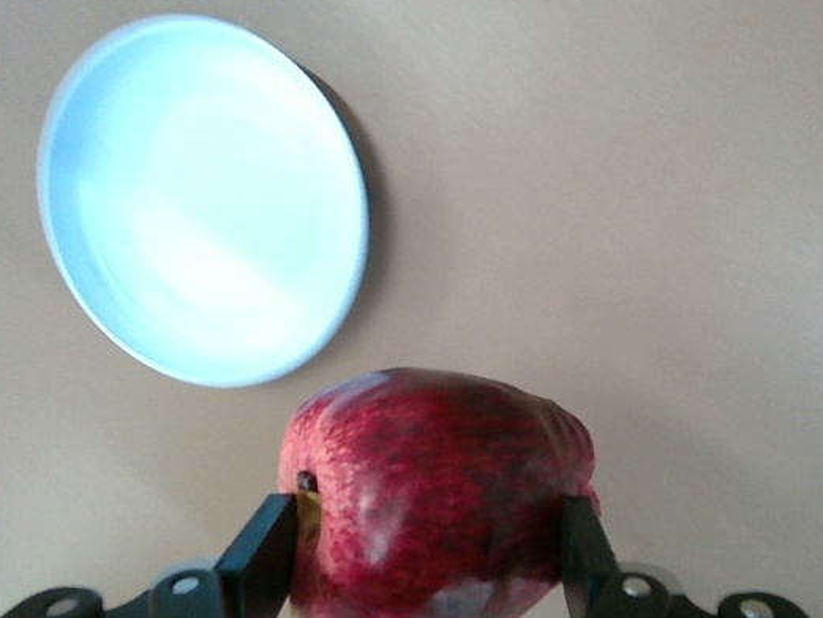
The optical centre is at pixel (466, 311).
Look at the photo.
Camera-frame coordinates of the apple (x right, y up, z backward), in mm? [-7, -34, -124]
